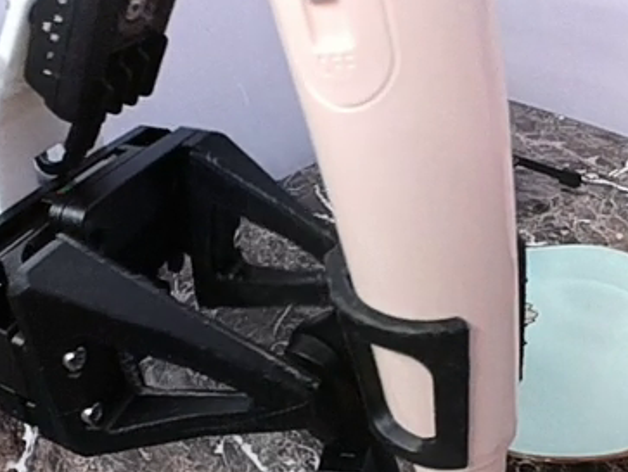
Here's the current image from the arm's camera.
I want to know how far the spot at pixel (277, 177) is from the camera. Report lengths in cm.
74.1 cm
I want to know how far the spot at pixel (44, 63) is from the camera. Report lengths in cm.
13.5 cm
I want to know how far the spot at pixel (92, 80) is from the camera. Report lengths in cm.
14.1 cm
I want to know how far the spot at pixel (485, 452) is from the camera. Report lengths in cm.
11.9 cm
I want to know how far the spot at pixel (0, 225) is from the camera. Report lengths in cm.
14.9 cm
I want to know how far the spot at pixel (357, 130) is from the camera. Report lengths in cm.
8.5 cm
